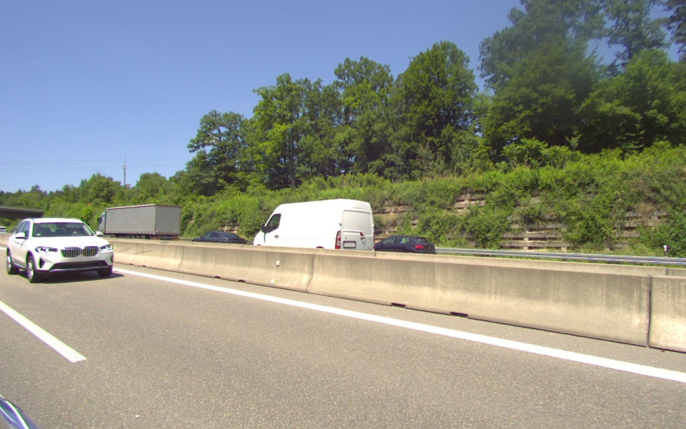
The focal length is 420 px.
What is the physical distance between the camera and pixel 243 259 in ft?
35.4

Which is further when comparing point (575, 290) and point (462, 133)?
point (462, 133)

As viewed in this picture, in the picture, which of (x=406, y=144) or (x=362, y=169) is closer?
(x=406, y=144)

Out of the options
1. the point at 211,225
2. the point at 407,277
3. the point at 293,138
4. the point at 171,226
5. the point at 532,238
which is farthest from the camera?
the point at 293,138

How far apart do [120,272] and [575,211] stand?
2511cm

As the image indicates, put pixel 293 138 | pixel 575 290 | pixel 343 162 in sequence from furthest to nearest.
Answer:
pixel 293 138 → pixel 343 162 → pixel 575 290

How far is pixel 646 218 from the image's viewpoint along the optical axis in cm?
2362

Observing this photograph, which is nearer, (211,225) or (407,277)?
(407,277)

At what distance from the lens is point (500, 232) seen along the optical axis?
95.7 ft

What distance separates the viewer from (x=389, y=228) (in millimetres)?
12998

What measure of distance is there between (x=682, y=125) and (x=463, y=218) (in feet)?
81.2

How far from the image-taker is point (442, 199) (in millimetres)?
33451

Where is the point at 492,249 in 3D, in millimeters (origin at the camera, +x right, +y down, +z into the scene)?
(10483, 2409, 29082)

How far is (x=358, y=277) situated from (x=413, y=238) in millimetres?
6223

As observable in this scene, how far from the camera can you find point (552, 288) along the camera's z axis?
18.4ft

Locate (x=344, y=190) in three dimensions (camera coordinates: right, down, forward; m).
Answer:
(0.19, -2.34, 42.05)

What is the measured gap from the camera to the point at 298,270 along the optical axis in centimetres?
929

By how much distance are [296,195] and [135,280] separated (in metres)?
35.8

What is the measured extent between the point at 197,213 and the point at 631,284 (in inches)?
2343

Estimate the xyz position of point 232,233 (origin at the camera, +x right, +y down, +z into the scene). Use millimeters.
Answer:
(-13812, 2377, 53067)

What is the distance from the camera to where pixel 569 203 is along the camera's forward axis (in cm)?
2644

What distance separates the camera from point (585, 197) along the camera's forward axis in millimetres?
26119

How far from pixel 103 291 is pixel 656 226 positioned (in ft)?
88.1
